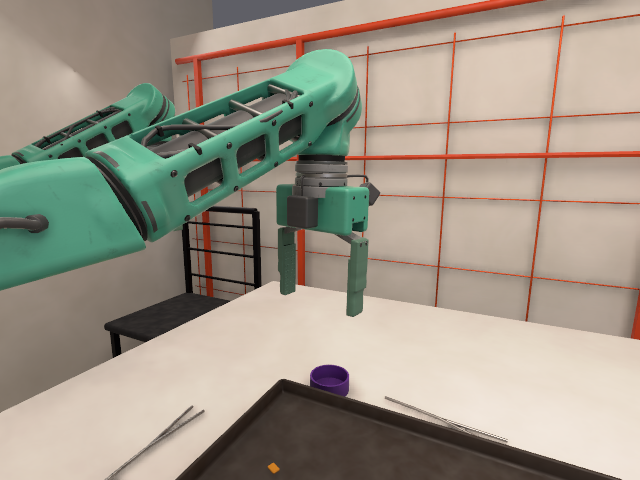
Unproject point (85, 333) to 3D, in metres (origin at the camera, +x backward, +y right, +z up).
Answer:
(-1.943, -1.298, -0.517)

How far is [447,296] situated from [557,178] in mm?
647

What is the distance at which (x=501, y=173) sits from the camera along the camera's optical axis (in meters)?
1.429

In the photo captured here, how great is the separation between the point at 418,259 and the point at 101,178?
1537 millimetres

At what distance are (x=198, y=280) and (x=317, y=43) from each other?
1555 millimetres

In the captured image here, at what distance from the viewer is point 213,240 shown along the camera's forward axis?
7.118 feet

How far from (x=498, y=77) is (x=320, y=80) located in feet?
4.339

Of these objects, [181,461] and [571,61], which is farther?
[571,61]

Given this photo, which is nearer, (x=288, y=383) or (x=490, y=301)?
(x=288, y=383)

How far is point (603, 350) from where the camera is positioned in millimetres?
995

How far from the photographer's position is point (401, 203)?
1.626 meters

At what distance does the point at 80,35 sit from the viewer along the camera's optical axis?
1.790 m

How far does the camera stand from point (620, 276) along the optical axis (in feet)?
4.312

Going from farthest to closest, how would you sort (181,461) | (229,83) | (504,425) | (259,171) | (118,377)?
1. (229,83)
2. (118,377)
3. (504,425)
4. (181,461)
5. (259,171)

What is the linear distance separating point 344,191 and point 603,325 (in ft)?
4.940

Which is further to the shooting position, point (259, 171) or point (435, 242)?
point (435, 242)

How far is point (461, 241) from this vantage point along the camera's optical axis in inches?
60.60

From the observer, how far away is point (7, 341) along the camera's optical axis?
1.623 m

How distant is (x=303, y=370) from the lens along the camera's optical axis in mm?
886

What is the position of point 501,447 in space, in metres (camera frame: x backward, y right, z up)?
(-0.599, 0.309, -0.354)

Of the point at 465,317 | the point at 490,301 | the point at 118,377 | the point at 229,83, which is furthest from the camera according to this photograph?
the point at 229,83

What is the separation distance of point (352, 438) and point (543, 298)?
1.167 metres

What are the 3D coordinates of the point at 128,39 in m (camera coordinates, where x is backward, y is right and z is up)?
(-2.020, -1.102, 1.153)
